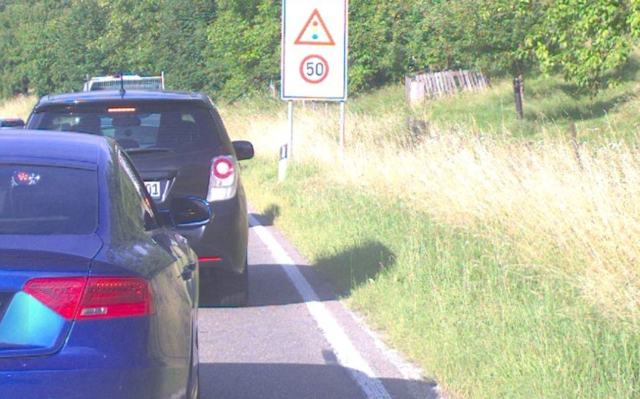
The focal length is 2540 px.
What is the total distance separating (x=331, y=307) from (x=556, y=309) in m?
3.40

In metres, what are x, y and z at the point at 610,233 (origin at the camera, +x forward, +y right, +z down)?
(16.24, 1.85, 0.21)

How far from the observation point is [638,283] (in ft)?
46.3

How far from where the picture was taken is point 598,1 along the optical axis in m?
26.0

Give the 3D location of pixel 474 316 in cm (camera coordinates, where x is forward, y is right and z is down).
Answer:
(1598, 96, 73)

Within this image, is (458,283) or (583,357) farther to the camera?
(458,283)

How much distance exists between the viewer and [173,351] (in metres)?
8.72

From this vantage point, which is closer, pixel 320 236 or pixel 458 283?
pixel 458 283

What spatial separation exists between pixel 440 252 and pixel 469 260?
0.76 metres

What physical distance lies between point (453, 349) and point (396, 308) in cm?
352

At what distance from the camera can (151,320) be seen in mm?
8696

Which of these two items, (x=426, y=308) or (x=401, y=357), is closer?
(x=401, y=357)

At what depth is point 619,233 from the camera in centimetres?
1559

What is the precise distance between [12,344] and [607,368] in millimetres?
4302

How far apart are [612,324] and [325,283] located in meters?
8.32

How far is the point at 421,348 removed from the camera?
15.4 m

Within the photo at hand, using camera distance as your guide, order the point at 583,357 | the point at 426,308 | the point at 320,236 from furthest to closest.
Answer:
the point at 320,236
the point at 426,308
the point at 583,357

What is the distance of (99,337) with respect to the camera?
8562 millimetres

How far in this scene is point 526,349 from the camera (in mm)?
13433

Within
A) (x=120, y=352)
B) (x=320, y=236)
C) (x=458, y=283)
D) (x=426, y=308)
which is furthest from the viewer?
(x=320, y=236)

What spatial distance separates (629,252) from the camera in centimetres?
1641

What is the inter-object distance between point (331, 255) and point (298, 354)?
945 cm

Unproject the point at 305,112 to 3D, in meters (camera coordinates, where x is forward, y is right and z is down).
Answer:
(44.20, -0.24, -1.50)
